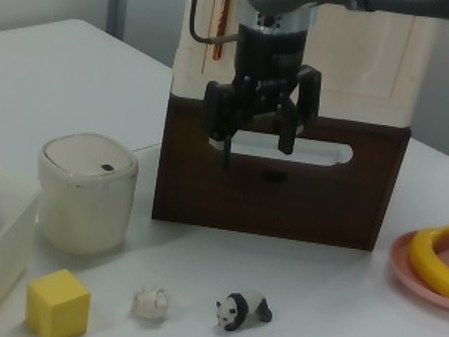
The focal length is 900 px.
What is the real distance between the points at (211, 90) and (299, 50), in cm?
10.3
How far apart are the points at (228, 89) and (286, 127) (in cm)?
11.7
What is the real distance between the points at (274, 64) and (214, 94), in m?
0.073
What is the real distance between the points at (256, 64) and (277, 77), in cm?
2.7
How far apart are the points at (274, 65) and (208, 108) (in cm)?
8.7
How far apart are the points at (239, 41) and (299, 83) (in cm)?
9.8
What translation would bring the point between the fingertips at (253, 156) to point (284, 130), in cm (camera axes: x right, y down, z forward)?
3.8, -3.2, 0.6
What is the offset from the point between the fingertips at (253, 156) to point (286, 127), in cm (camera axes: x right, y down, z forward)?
3.9, -3.5, 0.2
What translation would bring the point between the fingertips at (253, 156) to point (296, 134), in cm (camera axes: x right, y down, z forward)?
5.0, -2.6, -0.5
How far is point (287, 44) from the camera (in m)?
0.954
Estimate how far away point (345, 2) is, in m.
0.750
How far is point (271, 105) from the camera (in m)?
1.022
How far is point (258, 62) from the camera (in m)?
0.968
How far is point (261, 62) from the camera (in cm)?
96.7
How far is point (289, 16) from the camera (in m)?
0.929
